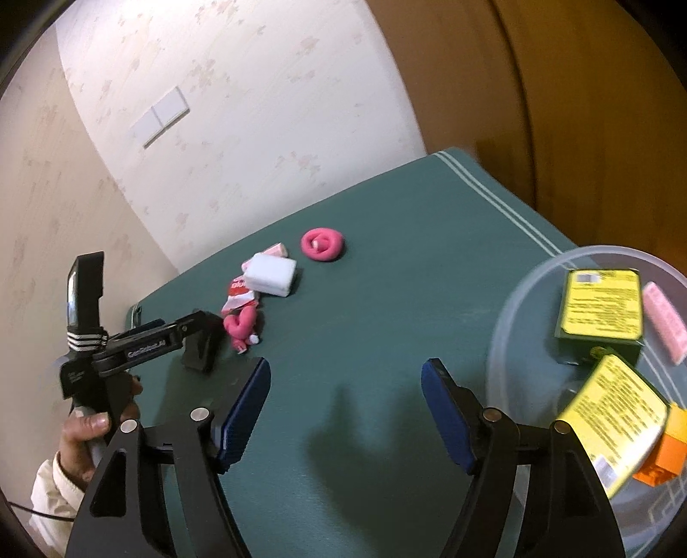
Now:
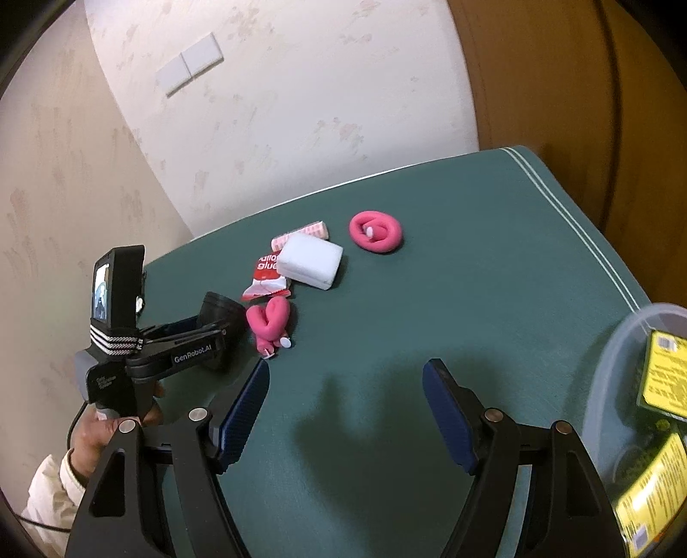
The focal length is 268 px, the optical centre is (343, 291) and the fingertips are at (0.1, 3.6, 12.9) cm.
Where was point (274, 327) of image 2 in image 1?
[243, 327]
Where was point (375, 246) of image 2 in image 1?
[321, 256]
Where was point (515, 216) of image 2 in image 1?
[442, 210]
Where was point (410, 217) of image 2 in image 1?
[353, 228]
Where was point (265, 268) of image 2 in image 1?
[238, 286]
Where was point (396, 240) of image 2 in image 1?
[337, 248]
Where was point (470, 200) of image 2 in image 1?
[403, 204]
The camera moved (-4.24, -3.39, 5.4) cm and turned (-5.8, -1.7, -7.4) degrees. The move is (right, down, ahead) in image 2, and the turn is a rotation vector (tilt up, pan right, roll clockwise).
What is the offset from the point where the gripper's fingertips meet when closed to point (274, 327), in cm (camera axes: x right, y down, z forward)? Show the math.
Same point in image 1: (243, 327)
Lens distortion: small
Without the rotation = (243, 327) rotated by (5.8, 1.7, 7.4) degrees = (251, 287)
Disparity in y = 287 - 327 = -40 px
Pixels from centre = 287 - 291 = -4 px
Depth = (focal length * move down - pixels from centre * move ahead) / disparity = (268 * (-3.39) - (-4) * 5.4) / (-40) = (-908.52 - (-21.6)) / (-40) = -886.92 / (-40) = 22.2 cm
Right of the camera ≈ -5.9 cm
Down from the camera ≈ 3.1 cm
Offset = (right, down, depth) - fingertips = (-5.9, 3.1, 22.2) - (0.1, 3.6, 12.9) = (-6.0, -0.5, 9.3) cm
Would closing now pinch that exact spot? no
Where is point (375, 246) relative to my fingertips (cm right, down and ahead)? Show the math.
Same point in image 1: (321, 256)
Lens distortion: small
Without the rotation = (321, 256) rotated by (5.8, 1.7, 7.4) degrees = (335, 226)
Disparity in x = 335 - 375 = -40 px
Pixels from centre = 335 - 343 = -8 px
Depth = (focal length * move right - pixels from centre * move ahead) / disparity = (268 * (-4.24) - (-8) * 5.4) / (-40) = (-1136.32 - (-43.2)) / (-40) = -1093.12 / (-40) = 27.3 cm
Right of the camera = (x - centre x) * depth / focal length = (375 - 343) * 27.3 / 268 = 3.3 cm
Down from the camera = (y - centre y) * depth / focal length = (246 - 291) * 27.3 / 268 = -4.6 cm
Offset = (right, down, depth) - fingertips = (3.3, -4.6, 27.3) - (0.1, 3.6, 12.9) = (3.2, -8.2, 14.4) cm
Would closing now pinch that exact spot? no
